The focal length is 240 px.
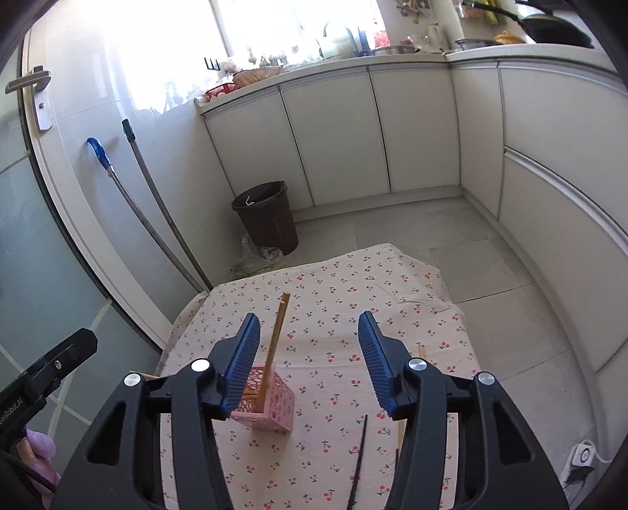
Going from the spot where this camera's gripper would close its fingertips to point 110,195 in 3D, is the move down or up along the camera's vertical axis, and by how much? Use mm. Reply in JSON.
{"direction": "up", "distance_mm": 212}

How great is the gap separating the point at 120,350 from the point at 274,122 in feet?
3.43

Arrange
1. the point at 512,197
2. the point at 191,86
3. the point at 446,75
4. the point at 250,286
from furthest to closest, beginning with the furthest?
the point at 191,86 → the point at 446,75 → the point at 512,197 → the point at 250,286

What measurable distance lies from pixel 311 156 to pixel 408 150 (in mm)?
466

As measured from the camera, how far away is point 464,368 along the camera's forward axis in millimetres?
288

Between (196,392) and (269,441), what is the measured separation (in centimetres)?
32.1

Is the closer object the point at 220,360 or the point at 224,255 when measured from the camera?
the point at 220,360

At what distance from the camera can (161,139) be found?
69.4cm

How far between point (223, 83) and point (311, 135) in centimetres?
56.8

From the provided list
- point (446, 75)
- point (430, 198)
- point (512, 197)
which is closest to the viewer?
point (512, 197)

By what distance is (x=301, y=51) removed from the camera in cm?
114.9

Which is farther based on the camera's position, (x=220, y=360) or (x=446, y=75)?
(x=446, y=75)

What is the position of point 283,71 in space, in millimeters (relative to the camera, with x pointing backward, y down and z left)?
(-1014, -1013, 145)

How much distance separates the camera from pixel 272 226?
39.94 inches

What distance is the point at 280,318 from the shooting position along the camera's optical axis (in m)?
0.26

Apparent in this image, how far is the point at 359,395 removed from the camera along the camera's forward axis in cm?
31.5

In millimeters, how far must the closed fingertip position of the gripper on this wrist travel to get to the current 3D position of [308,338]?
304

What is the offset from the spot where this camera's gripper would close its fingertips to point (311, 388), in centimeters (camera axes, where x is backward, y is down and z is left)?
(-21.6, 16.7, -0.2)

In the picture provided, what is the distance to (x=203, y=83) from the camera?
94.5 cm

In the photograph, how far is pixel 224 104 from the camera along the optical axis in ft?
3.01

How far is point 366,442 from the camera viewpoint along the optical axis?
253 millimetres

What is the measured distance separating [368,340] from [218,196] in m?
1.12

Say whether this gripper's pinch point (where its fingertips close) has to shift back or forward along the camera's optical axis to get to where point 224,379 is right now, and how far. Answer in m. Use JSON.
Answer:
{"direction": "back", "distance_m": 0.057}

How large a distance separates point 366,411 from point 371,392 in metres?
0.03

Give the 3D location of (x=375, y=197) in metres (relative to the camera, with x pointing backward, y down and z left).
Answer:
(-1.190, -0.317, -0.334)

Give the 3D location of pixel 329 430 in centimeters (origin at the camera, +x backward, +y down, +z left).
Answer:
(-28.1, 24.4, -2.8)
